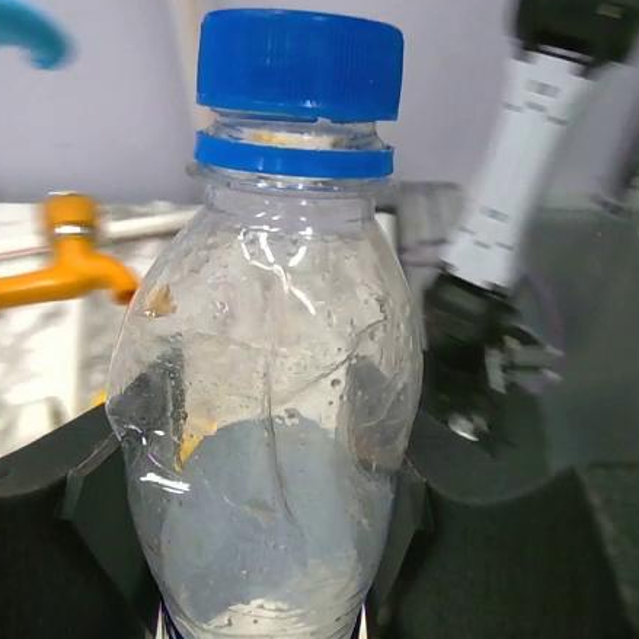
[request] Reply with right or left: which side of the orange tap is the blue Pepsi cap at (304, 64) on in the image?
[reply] right
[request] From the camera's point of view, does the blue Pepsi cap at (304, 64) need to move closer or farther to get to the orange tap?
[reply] farther
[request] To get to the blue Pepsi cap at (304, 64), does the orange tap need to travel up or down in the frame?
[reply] up
